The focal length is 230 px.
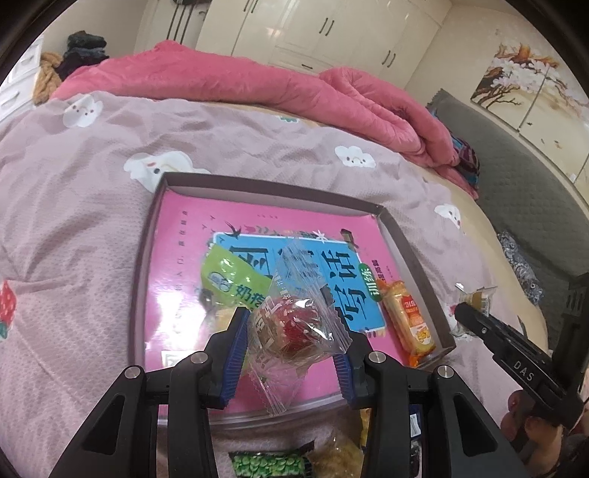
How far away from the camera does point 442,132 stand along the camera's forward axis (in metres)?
0.832

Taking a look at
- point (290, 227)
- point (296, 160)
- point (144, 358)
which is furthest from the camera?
point (296, 160)

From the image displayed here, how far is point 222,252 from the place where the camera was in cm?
17.6

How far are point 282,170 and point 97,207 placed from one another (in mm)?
248

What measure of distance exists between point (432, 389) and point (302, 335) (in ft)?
0.193

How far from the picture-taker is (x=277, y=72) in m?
0.548

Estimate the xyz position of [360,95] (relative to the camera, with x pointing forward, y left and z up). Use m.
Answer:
(0.793, -0.272, 0.592)

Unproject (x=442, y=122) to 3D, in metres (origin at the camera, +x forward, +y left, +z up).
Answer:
(1.312, -1.102, 0.888)

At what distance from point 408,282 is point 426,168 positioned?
38.53 inches

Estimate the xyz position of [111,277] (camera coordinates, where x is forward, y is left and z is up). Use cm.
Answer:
(14.1, 14.7, -2.8)

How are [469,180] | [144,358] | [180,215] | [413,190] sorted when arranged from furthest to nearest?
[469,180], [413,190], [180,215], [144,358]

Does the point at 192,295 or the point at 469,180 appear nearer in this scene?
the point at 192,295

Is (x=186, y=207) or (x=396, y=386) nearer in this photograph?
(x=396, y=386)

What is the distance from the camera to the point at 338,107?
624mm

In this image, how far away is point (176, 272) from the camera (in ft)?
0.566

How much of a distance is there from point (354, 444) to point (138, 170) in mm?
340

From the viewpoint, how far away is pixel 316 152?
0.386 meters

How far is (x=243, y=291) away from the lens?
165mm

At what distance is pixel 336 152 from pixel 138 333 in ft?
1.451

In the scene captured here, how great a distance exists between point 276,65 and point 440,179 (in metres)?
2.003

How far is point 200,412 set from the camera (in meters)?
0.048

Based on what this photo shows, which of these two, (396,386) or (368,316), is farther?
(368,316)

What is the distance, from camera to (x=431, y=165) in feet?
3.251
